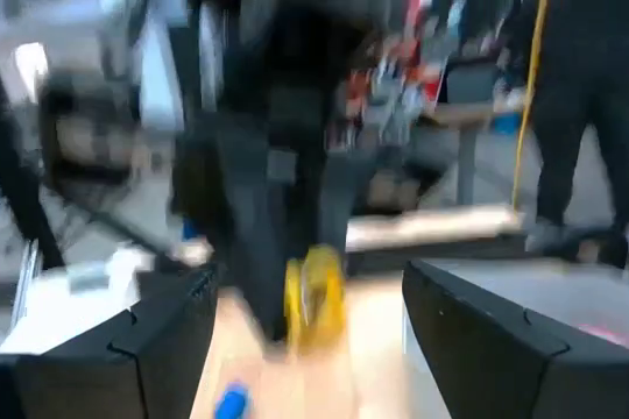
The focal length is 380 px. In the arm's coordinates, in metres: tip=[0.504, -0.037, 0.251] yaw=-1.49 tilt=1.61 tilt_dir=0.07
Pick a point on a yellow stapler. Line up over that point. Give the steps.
Yellow stapler: at (315, 299)
Where the gripper would land: (309, 276)
Error right in the image ≈ 0.000 m
Error up in the image ≈ -0.008 m
Image right, in the arm's axes = (cos(yaw), sin(yaw)) = (cos(-1.49), sin(-1.49)) = (0.081, -0.997)
Image up, in the arm's axes = (-sin(yaw), cos(yaw)) = (0.997, 0.081)
Move = error right × image right + error up × image up = 0.000 × (0.081, -0.997) + (-0.008) × (0.997, 0.081) = (-0.008, -0.001) m
Target = tip + move = (0.504, -0.037) + (-0.008, -0.001) = (0.496, -0.038) m
Distance to move = √((-0.008)² + (-0.001)²) = 0.008 m
Lined up already (within 0.02 m)? 0.008 < 0.02, so yes
